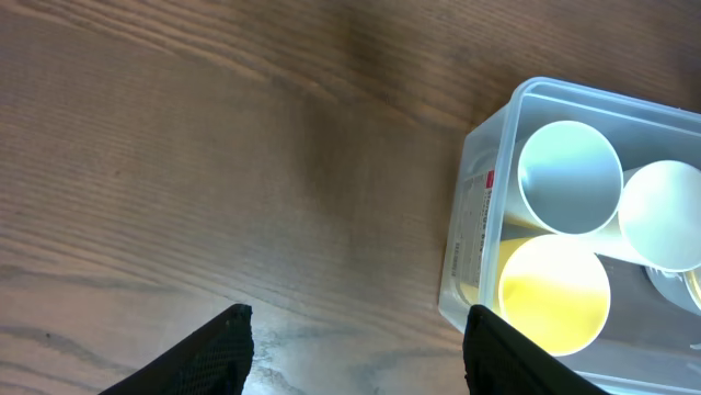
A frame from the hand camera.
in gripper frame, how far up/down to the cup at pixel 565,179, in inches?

1.1 in down

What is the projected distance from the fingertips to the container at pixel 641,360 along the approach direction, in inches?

6.1 in

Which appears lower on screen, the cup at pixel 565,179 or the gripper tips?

The gripper tips

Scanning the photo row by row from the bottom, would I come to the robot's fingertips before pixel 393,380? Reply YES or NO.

NO

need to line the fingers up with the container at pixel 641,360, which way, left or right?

Right

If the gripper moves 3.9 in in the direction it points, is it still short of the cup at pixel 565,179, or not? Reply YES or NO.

YES

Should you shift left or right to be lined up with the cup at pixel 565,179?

Right

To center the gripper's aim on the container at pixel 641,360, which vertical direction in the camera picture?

Down

